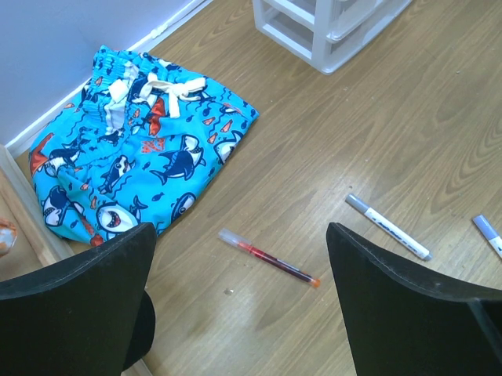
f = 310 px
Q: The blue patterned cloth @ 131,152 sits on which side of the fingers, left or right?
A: left
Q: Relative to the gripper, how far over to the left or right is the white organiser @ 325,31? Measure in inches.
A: right 4
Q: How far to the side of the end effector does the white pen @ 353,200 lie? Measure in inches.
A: right 5
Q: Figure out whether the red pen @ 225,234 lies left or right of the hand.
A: left
